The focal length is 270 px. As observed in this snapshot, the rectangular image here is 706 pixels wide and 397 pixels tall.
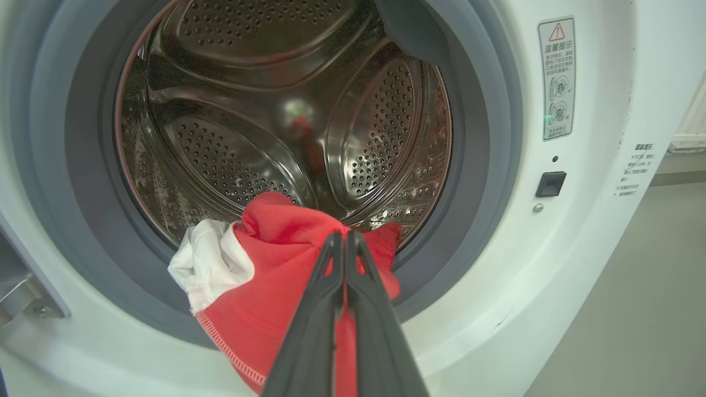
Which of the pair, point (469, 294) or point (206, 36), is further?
point (206, 36)

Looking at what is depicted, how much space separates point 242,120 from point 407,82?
1.027 ft

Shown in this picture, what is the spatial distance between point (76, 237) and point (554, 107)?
0.339 meters

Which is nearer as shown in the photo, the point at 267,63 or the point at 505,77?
the point at 505,77

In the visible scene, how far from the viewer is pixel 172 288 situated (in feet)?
0.762

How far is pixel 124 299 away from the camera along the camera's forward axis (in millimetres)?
200

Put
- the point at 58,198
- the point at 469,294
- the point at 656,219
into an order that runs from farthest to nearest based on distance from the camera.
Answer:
the point at 656,219 > the point at 469,294 > the point at 58,198

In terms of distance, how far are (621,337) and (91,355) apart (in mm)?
962

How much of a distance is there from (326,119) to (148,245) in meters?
0.360

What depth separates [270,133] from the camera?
1.657 ft

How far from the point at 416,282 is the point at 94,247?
0.850 feet

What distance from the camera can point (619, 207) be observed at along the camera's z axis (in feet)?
0.748

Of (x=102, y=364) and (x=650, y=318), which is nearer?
(x=102, y=364)

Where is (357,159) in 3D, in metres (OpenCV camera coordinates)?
(0.009, -0.111, 0.554)

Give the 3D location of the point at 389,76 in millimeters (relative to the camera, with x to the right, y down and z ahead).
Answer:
(65, -248, 486)

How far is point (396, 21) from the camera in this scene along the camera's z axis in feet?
0.604

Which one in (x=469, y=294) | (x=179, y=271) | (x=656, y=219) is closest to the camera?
(x=179, y=271)

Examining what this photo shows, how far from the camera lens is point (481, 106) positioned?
0.182 meters

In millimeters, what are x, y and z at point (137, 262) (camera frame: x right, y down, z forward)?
(-173, 39, 211)

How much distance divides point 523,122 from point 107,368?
39.8 centimetres

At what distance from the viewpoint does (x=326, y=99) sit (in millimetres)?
485

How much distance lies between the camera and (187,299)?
238 mm

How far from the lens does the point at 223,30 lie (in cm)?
41.6
